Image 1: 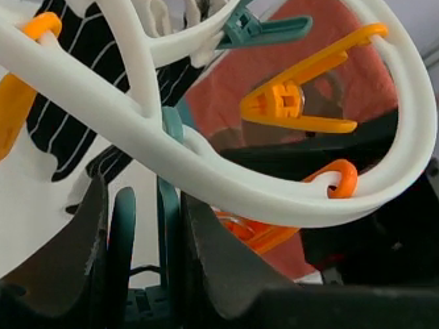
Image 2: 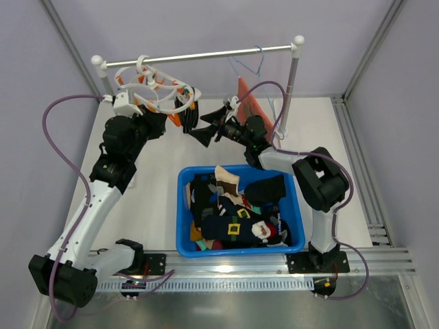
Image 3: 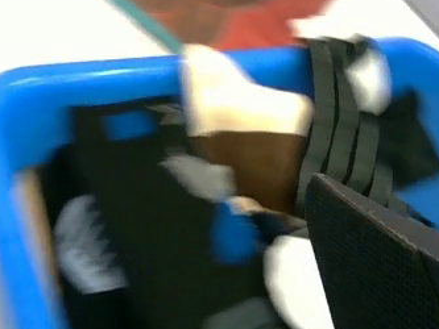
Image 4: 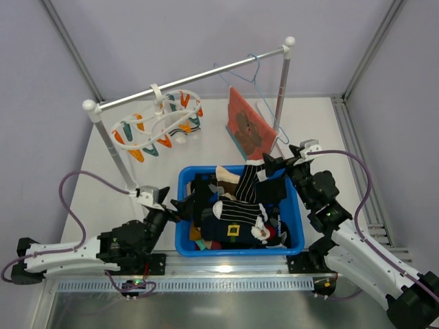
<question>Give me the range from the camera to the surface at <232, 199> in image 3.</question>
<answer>292 millimeters</answer>
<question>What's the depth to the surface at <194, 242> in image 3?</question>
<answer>260 millimeters</answer>
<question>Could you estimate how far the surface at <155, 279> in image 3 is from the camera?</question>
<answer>244 millimeters</answer>
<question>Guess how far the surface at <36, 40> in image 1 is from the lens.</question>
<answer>106 millimeters</answer>
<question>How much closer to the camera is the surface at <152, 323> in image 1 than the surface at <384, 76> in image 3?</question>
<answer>333 millimeters</answer>
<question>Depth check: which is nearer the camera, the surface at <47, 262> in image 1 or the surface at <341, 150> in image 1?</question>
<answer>the surface at <47, 262> in image 1</answer>
